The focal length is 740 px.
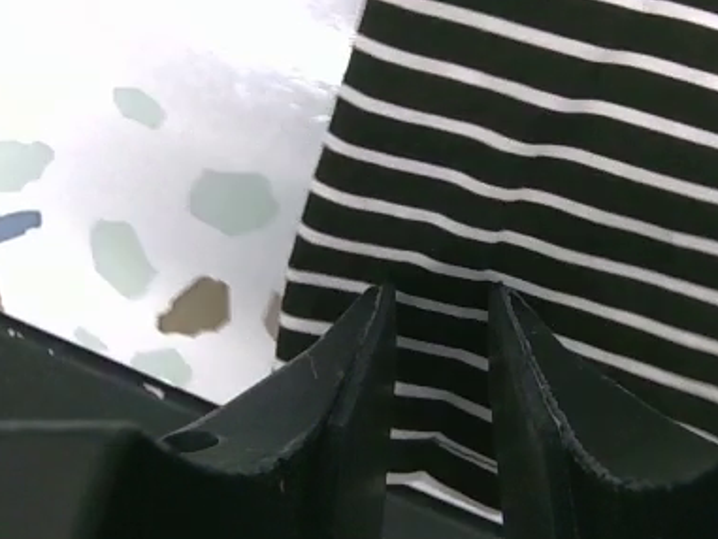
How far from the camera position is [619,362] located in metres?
0.150

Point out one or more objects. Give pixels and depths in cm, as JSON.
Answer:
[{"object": "hem", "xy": [294, 285], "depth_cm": 16.1}]

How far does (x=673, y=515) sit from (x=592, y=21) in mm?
105

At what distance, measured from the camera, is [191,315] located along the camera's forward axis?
0.172m

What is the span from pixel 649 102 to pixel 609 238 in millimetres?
28

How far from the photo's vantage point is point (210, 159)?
156mm

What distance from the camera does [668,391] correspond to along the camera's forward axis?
150mm

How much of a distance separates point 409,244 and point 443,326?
20mm

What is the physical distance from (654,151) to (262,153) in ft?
0.253

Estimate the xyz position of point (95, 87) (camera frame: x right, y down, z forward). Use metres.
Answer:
(-0.054, -0.038, 0.156)

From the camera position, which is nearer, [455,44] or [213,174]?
[455,44]

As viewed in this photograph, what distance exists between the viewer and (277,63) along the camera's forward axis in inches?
5.68

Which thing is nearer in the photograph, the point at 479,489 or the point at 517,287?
the point at 517,287

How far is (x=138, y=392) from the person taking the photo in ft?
0.595

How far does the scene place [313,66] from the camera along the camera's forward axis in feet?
0.468

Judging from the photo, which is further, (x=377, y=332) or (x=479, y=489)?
(x=479, y=489)

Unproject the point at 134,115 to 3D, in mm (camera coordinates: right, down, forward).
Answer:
(-46, -32, 157)

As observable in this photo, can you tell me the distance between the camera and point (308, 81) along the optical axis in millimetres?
144
